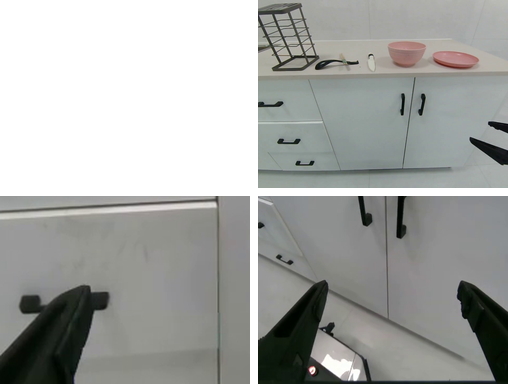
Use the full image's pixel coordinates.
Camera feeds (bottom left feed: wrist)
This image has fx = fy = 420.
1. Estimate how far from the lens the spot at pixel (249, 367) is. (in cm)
61.8
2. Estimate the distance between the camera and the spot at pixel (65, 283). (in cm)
53.4
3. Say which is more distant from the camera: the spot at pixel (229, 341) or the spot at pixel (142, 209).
spot at pixel (229, 341)
